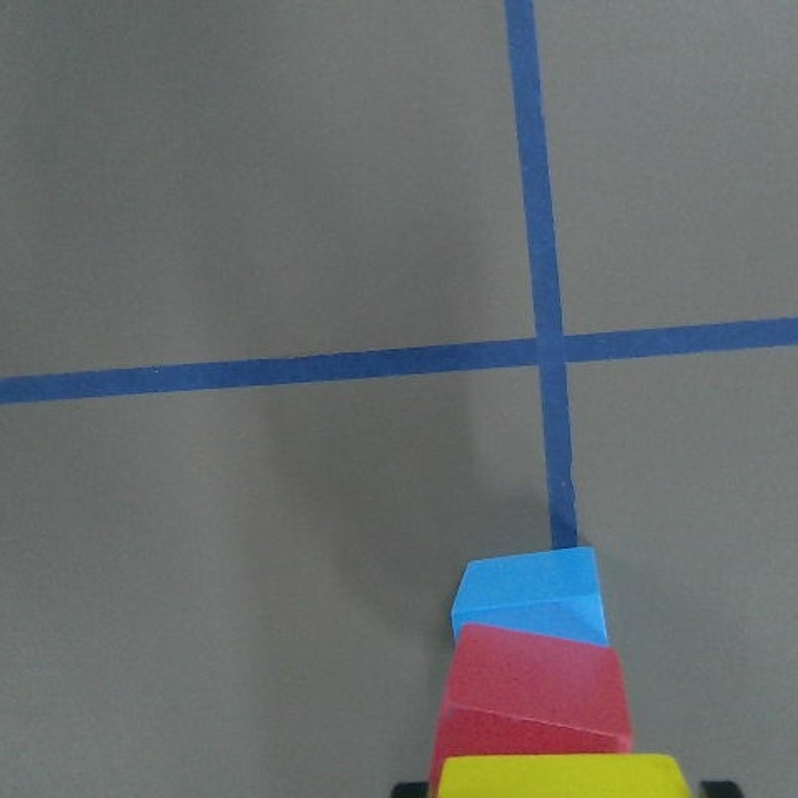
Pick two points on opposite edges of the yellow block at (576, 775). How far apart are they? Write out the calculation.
Real span ≈ 4.9 cm
Edge pixels: (443, 775), (684, 775)
Apparent span = 684 − 443 = 241 px
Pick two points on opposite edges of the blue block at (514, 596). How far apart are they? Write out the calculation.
Real span ≈ 4.8 cm
Edge pixels: (456, 596), (600, 596)
Apparent span = 600 − 456 = 144 px
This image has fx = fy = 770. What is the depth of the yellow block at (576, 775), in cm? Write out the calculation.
Depth = focal length × real span / apparent span = 770 × 4.9 / 241 = 15.7 cm
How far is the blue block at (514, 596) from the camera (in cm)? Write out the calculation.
Depth = focal length × real span / apparent span = 770 × 4.8 / 144 = 25.7 cm
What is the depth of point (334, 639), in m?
0.30
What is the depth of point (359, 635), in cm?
29.8
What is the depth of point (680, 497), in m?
0.29
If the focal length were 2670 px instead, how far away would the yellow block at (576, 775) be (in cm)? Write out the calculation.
Depth = focal length × real span / apparent span = 2670 × 4.9 / 241 = 54.3 cm
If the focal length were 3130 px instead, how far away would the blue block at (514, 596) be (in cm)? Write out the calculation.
Depth = focal length × real span / apparent span = 3130 × 4.8 / 144 = 104.3 cm
